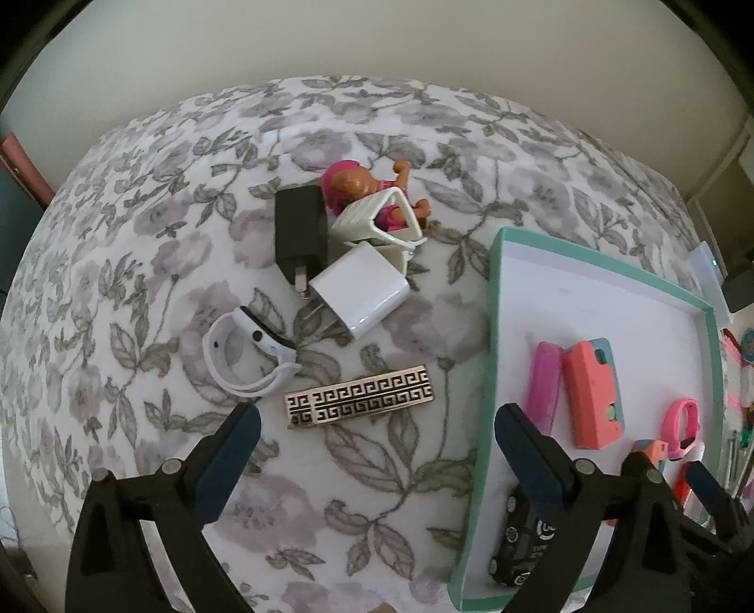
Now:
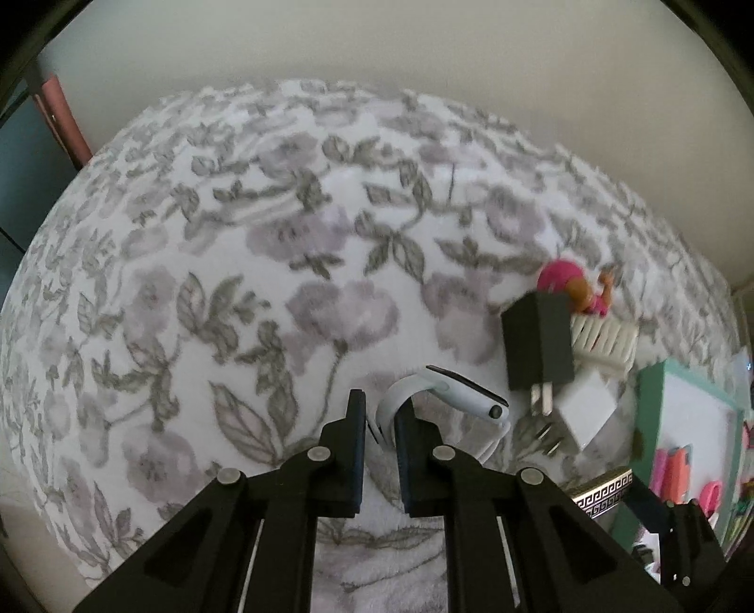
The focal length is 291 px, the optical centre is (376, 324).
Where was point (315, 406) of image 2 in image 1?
[157, 321]
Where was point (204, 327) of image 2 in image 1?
[110, 290]
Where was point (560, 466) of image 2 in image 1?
[357, 357]
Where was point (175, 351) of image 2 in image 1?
[95, 311]
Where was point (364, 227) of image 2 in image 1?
[199, 195]
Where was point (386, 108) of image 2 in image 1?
[250, 101]
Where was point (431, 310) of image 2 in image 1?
[233, 238]
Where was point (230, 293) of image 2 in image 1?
[124, 264]
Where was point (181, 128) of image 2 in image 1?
[111, 160]
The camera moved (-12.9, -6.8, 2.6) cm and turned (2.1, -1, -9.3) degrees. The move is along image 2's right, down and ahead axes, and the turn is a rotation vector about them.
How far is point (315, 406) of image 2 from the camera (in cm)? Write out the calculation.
In image 1: (157, 321)
Lens distortion: too large to triangulate
Depth: about 15.3 cm
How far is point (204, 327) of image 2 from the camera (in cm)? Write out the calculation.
In image 1: (110, 290)
Lens distortion: too large to triangulate
Depth: about 16.7 cm
